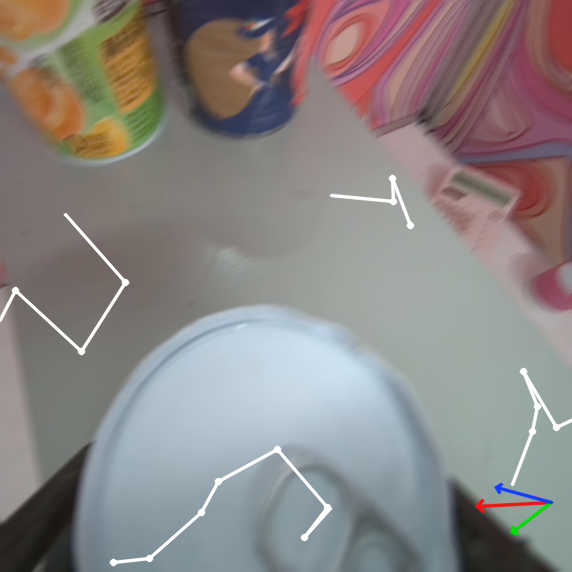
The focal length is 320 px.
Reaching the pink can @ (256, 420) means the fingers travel 0.003m right, 0.021m up and 0.003m back.
